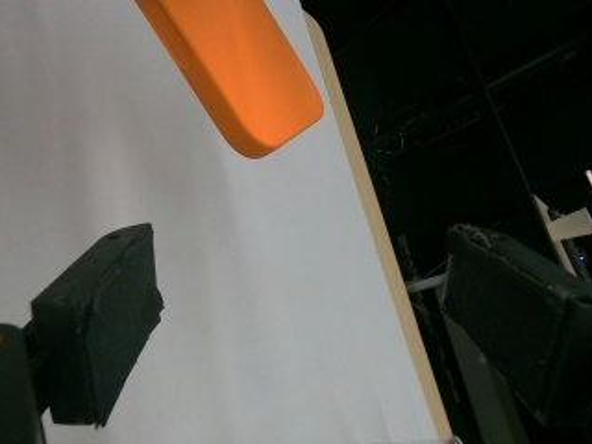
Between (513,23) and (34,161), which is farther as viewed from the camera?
(513,23)

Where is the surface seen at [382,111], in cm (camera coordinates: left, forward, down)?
(-33.5, 160.6, -43.3)

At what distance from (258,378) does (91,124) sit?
0.609 ft

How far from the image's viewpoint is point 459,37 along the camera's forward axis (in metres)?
1.149

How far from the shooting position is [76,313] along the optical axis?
5.9 cm

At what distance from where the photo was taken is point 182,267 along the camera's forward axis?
9.47 inches

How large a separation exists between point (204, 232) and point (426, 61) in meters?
1.441

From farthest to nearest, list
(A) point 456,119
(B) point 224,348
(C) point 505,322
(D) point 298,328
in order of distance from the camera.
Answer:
1. (A) point 456,119
2. (D) point 298,328
3. (B) point 224,348
4. (C) point 505,322

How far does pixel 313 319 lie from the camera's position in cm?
32.4

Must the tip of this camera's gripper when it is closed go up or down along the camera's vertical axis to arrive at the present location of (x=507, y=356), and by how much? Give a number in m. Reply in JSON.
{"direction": "down", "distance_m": 0.021}

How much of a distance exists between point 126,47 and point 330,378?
0.935 feet

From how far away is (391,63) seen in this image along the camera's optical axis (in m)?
1.527

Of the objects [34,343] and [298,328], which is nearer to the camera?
[34,343]

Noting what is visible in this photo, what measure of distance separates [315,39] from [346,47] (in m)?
1.057

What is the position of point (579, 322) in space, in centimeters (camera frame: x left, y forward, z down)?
(-4.6, 6.8, 1.6)

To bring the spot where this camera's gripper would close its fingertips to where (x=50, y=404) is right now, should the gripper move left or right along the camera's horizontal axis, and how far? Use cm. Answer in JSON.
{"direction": "left", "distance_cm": 4.1}

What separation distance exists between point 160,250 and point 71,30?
0.483 ft

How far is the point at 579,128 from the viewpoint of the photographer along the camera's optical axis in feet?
4.943

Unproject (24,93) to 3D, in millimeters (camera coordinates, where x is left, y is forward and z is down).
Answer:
(142, 199, -68)

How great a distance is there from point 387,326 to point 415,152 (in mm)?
1811

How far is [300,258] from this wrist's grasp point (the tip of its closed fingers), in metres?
0.230

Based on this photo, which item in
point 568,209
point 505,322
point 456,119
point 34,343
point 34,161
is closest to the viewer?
point 34,343

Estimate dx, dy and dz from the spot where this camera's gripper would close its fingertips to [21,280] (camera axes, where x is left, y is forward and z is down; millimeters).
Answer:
(122, 56, 19)

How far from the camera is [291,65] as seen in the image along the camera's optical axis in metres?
0.182

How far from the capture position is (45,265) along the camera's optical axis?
0.586 ft

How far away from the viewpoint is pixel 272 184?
349 millimetres

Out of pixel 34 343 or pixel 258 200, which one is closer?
pixel 34 343
